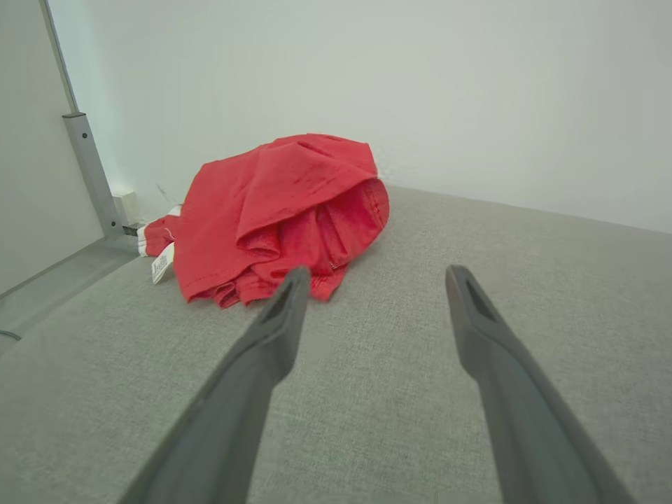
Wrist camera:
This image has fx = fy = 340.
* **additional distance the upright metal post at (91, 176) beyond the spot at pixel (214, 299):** 59.2cm
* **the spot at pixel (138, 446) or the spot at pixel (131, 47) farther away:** the spot at pixel (131, 47)
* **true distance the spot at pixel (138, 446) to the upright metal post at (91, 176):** 88.0cm
